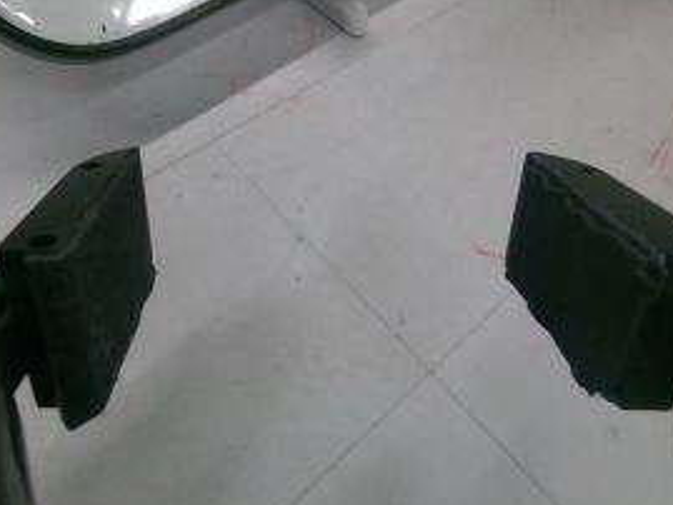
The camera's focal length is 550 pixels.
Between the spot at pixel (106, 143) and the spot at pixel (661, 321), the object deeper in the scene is the spot at pixel (106, 143).
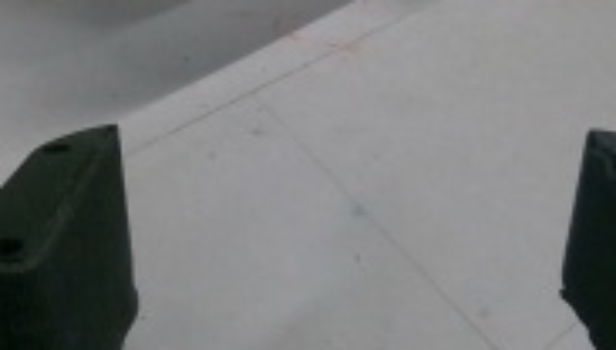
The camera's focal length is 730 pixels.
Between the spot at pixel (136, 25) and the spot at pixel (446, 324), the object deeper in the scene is the spot at pixel (136, 25).
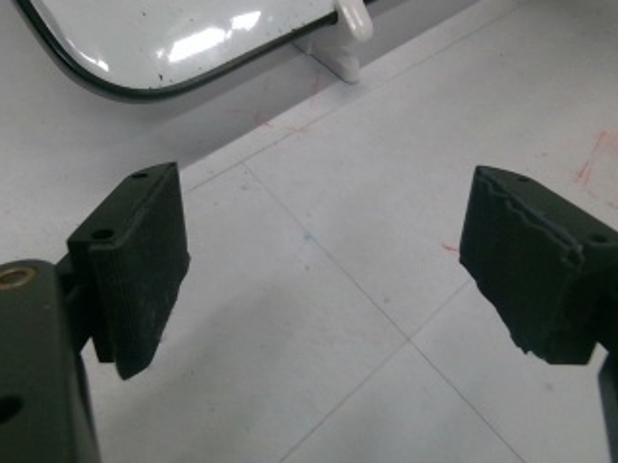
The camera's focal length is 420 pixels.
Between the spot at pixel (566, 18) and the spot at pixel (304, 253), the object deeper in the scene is the spot at pixel (566, 18).
